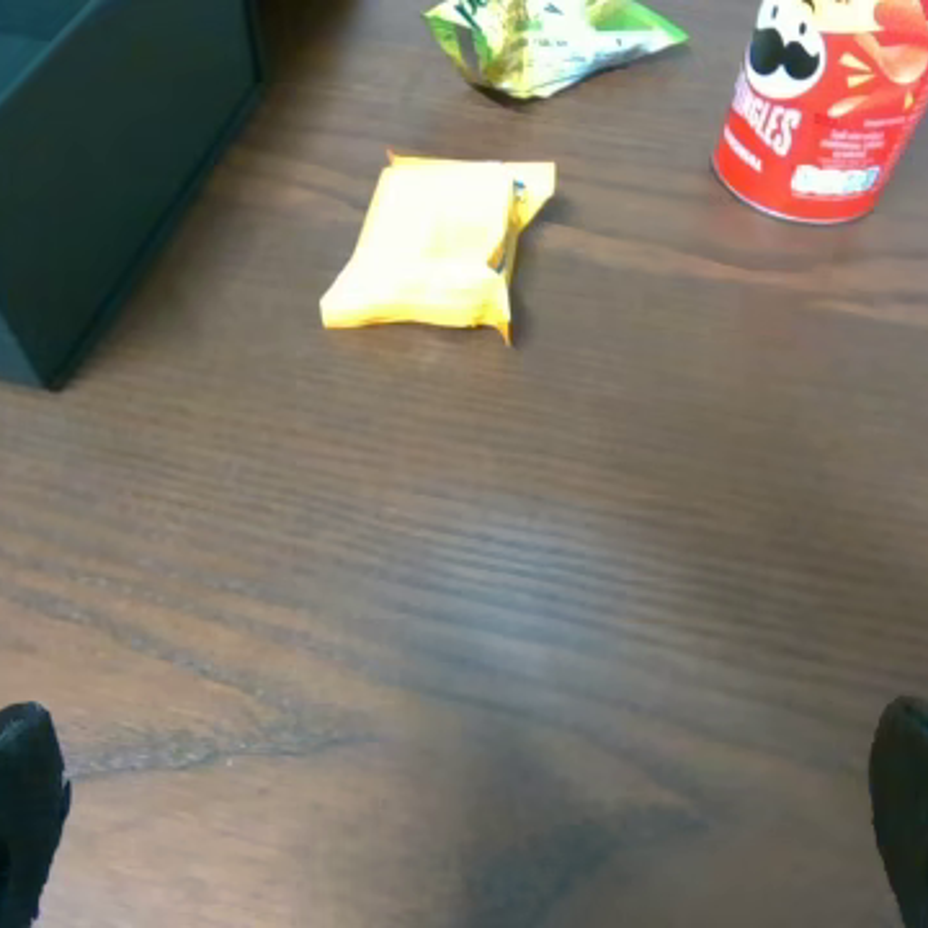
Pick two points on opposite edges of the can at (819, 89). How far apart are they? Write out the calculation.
Physical size ≈ 6.2 cm
Endpoints: (747, 66), (919, 121)
Size in the image = √((919 − 747)² + (121 − 66)²) = 181 px
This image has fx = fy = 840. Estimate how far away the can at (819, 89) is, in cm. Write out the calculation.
Distance = focal length × physical size ÷ size in the image = 840 × 6.2 ÷ 181 = 28.8 cm
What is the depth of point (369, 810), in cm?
19.2
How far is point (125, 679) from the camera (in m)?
0.208
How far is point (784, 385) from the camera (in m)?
0.272
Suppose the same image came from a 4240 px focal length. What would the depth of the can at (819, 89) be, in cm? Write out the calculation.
Distance = focal length × physical size ÷ size in the image = 4240 × 6.2 ÷ 181 = 145.2 cm
